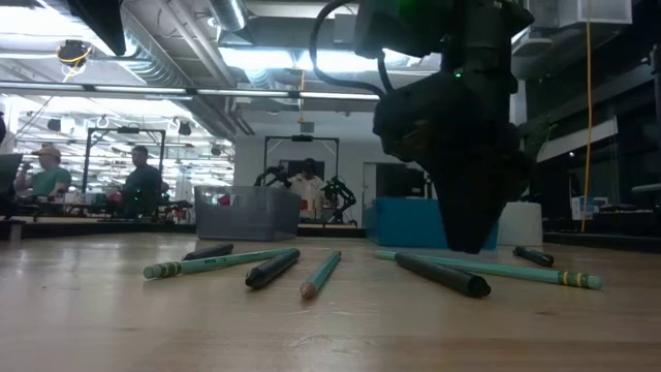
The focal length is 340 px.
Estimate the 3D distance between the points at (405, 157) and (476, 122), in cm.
12.7
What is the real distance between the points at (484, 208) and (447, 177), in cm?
4.5
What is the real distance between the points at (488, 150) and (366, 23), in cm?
13.3
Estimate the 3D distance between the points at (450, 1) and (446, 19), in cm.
1.3
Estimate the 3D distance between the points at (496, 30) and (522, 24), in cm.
5.2
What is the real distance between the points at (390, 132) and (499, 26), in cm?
12.8
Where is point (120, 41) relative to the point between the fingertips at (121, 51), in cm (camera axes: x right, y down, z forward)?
0.7, -0.7, -1.3
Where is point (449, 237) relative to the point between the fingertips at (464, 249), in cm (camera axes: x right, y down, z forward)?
-1.4, -1.1, -0.8
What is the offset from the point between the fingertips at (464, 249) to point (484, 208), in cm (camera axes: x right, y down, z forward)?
2.1, -3.1, 1.1
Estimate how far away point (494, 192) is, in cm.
26.9
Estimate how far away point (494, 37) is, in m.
0.262
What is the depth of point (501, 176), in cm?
27.0
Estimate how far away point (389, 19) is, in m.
0.254
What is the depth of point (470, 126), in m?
0.208
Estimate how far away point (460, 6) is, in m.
0.278
